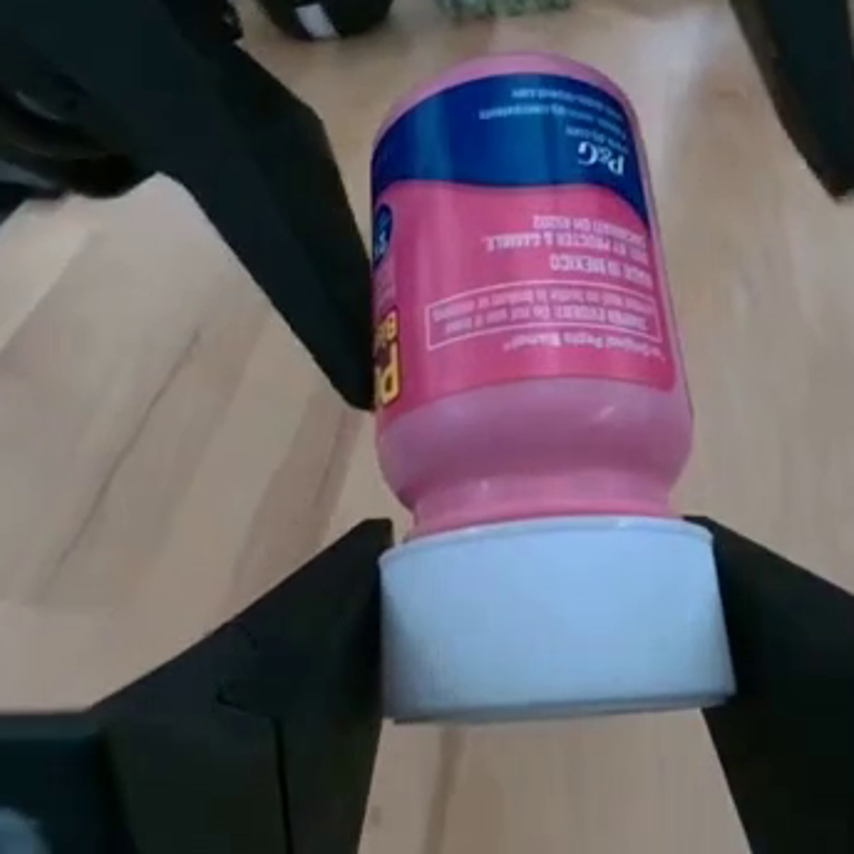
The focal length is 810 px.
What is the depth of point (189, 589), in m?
0.218
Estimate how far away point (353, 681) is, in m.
0.080
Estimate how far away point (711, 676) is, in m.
0.076
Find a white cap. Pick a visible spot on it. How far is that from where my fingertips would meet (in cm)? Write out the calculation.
Where the fingertips would meet: at (530, 548), depth ≈ 10.9 cm
White cap: at (552, 614), depth ≈ 7.3 cm
Ahead = object depth − fingertip depth = 7.3 − 10.9 = -3.6 cm
Right of the fingertips ≈ -0.1 cm
Down from the fingertips ≈ 0.0 cm
Straight-line distance = √(ahead² + right² + down²) = √((-3.6)² + (-0.1)² + 0.0²) = 3.6 cm
